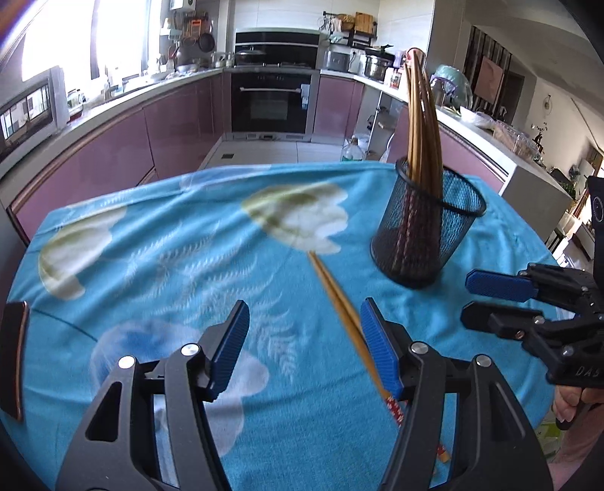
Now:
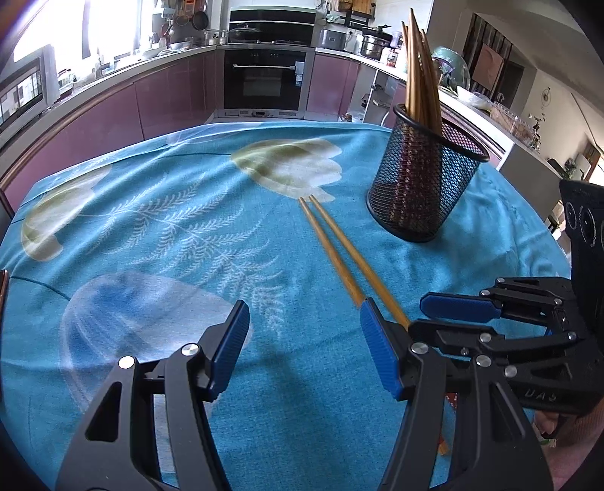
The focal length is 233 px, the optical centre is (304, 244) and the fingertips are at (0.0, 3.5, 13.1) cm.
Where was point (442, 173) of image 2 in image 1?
[442, 223]
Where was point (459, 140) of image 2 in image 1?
[459, 191]
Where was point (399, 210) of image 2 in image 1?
[400, 260]
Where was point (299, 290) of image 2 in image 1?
[308, 340]
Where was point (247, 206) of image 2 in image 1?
[260, 259]
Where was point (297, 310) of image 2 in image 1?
[307, 358]
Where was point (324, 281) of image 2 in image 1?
[331, 331]
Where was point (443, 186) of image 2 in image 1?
[443, 235]
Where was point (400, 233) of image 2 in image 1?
[401, 280]
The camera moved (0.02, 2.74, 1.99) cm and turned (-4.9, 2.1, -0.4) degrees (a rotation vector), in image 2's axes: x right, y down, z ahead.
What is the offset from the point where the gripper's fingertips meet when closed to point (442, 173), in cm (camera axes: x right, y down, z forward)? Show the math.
In image 1: (442, 223)
Lens distortion: too large to triangulate
Depth by eye ≈ 14.1 cm
Right of the camera ≈ 10.0 cm
Down from the camera ≈ -5.1 cm
From the fingertips = (right, down, depth) - fingertips = (10.0, -5.1, 14.1) - (0.0, 3.5, 13.1) = (10.0, -8.6, 1.0) cm
Between the fingers? no
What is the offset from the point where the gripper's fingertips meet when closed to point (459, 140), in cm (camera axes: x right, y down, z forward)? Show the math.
In image 1: (459, 191)
Lens distortion: too large to triangulate
Depth by eye ≈ 16.8 cm
Right of the camera ≈ 14.7 cm
Down from the camera ≈ -9.8 cm
From the fingertips = (right, down, depth) - fingertips = (14.7, -9.8, 16.8) - (0.0, 3.5, 13.1) = (14.7, -13.3, 3.7) cm
Between the fingers? no
